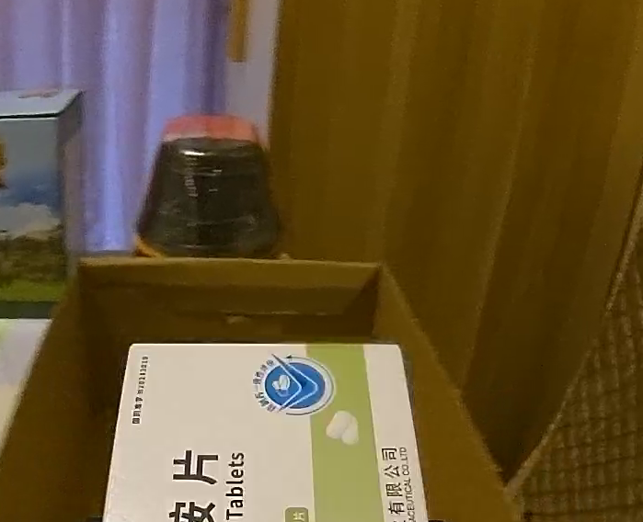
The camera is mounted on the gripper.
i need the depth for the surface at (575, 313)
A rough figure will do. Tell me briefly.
Looks like 96 cm.
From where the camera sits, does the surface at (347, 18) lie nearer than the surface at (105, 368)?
No
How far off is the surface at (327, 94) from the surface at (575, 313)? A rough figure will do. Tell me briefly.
About 48 cm.
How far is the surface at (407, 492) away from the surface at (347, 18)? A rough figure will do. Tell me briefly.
I get 69 cm.
